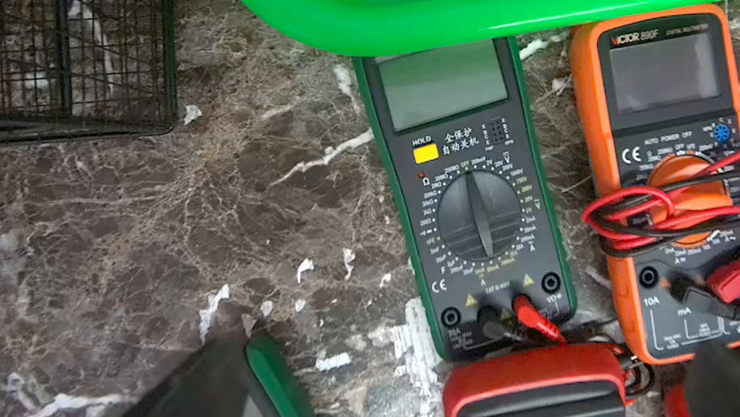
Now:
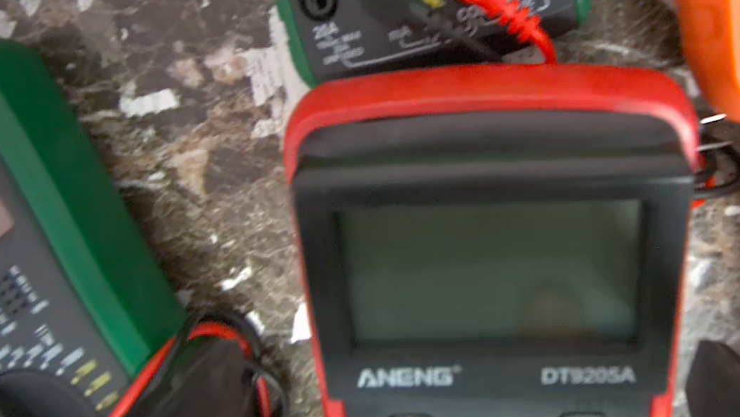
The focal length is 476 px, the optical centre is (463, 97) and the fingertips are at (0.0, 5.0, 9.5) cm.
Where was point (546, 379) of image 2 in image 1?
out of view
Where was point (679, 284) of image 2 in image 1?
out of view
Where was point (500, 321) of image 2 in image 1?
out of view
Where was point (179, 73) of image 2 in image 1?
[352, 343]
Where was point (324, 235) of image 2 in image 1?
out of view
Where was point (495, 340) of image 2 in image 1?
out of view
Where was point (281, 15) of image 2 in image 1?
[428, 322]
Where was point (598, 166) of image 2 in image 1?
[587, 407]
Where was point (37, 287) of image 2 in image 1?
out of view
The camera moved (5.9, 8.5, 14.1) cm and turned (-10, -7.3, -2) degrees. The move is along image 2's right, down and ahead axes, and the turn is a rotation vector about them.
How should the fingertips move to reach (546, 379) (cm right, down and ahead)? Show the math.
Match in image 1: out of view, so can't triangulate
Depth ≈ 10.5 cm
Right of the camera ≈ 1.9 cm
Down from the camera ≈ 5.8 cm
From the fingertips = (right, down, depth) - fingertips = (1.9, 5.8, 10.5) - (0.0, 5.0, 9.5) = (1.9, 0.8, 1.0) cm
Between the fingers? maybe
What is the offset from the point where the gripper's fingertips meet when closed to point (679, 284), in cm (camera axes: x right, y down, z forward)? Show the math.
Match in image 1: out of view, so can't triangulate
Depth ≈ 9.6 cm
Right of the camera ≈ 4.4 cm
Down from the camera ≈ 3.5 cm
From the fingertips = (right, down, depth) - fingertips = (4.4, 3.5, 9.6) - (0.0, 5.0, 9.5) = (4.4, -1.5, 0.1) cm
Between the fingers? maybe
